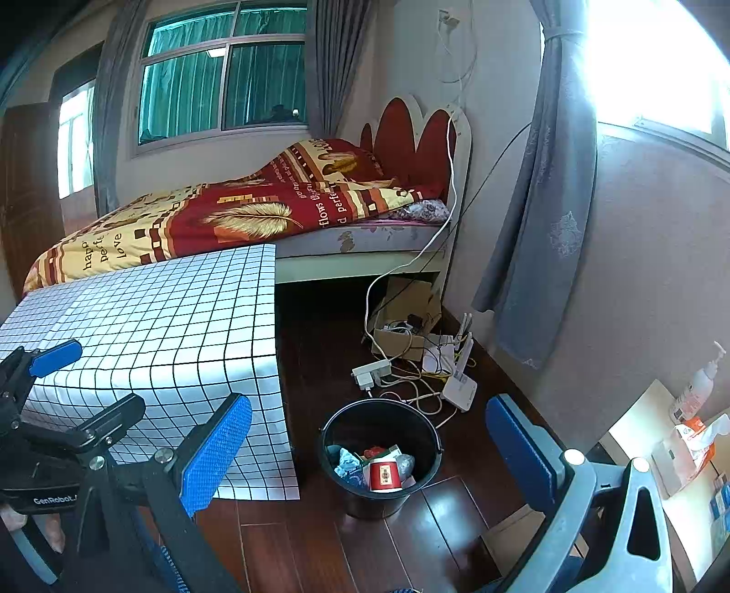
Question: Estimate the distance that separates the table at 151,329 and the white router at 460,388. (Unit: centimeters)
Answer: 91 centimeters

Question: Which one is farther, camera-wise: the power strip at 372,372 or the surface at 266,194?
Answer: the surface at 266,194

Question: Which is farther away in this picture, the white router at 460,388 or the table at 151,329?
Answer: the white router

